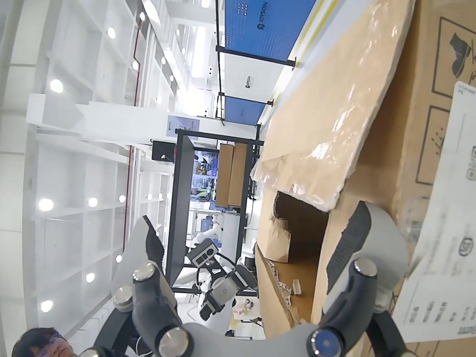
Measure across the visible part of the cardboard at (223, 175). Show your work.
Physical span ~ 30.1 cm
Edges: (220, 207), (227, 144)
Span in the image = sqrt((227 - 220)**2 + (207 - 144)**2) = 63 px
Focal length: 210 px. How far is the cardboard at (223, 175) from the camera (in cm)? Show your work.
Depth = focal length * physical span / span in the image = 210 * 30.1 / 63 = 100.3 cm
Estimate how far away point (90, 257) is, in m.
4.591
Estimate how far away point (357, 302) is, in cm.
6.6
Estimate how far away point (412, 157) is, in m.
0.095
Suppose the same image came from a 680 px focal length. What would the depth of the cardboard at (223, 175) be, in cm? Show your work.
Depth = focal length * physical span / span in the image = 680 * 30.1 / 63 = 324.9 cm
